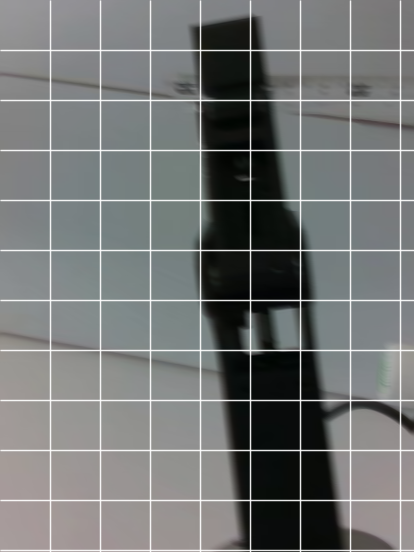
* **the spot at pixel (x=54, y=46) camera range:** 527 millimetres.
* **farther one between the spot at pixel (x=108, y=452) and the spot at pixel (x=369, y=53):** The spot at pixel (x=108, y=452).
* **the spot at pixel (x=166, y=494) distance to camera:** 718 millimetres.
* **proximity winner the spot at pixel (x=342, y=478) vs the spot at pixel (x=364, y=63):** The spot at pixel (x=364, y=63).
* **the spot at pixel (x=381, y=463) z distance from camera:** 744 millimetres.
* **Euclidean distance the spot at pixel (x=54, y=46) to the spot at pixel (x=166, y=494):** 506 millimetres.
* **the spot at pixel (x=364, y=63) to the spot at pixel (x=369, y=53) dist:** 9 millimetres.
